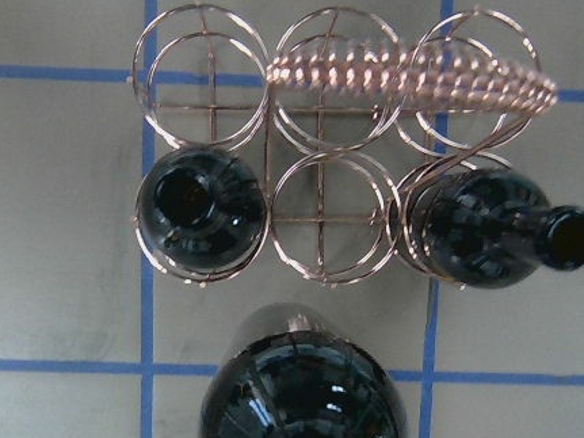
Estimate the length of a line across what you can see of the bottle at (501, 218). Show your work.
Actual size ≈ 6.4 cm
Edge pixels: (491, 170), (515, 283)
Size in pixels = √((515 - 491)² + (283 - 170)²) = 116 px
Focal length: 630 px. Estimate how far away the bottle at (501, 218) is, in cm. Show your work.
Depth = focal length × actual size / size in pixels = 630 × 6.4 / 116 = 34.8 cm
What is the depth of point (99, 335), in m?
0.525
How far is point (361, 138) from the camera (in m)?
0.513
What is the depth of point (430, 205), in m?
0.379
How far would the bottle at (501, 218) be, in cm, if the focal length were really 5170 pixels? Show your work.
Depth = focal length × actual size / size in pixels = 5170 × 6.4 / 116 = 285.2 cm
